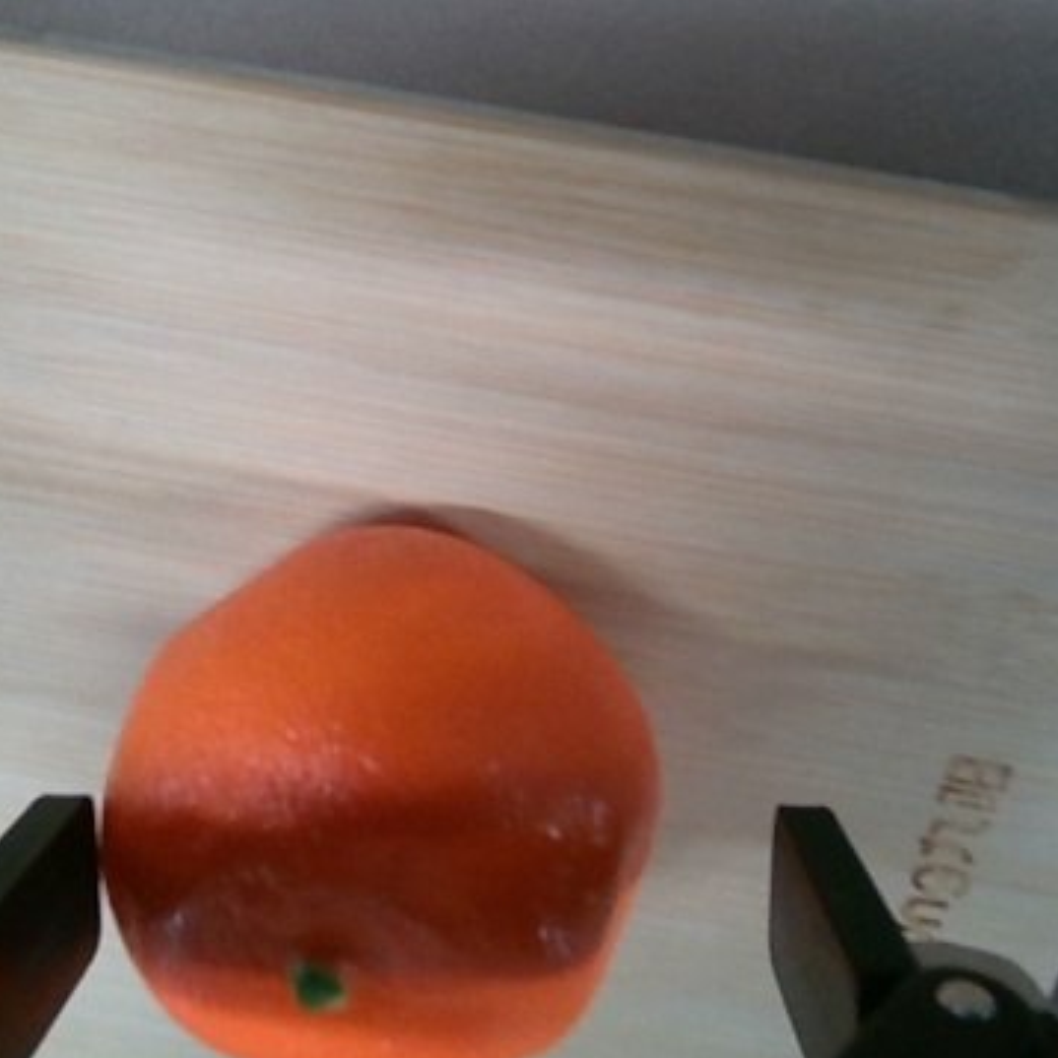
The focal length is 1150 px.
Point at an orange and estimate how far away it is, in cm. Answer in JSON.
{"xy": [382, 811], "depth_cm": 13.0}
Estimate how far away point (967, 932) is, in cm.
19.6
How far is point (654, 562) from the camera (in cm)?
17.3
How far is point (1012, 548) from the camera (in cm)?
16.7
